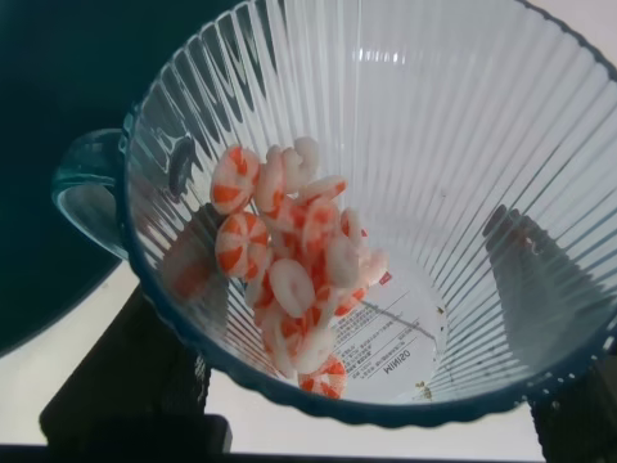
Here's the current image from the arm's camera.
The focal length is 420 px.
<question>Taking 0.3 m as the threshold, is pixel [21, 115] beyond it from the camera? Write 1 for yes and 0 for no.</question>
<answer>0</answer>
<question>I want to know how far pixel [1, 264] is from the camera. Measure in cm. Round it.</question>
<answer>14 cm</answer>
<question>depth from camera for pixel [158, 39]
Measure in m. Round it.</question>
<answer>0.15 m</answer>
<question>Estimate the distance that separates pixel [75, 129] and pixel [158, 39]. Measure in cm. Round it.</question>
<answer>4 cm</answer>
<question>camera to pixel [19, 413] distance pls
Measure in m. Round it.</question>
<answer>0.27 m</answer>
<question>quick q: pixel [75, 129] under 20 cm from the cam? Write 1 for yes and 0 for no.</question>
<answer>1</answer>
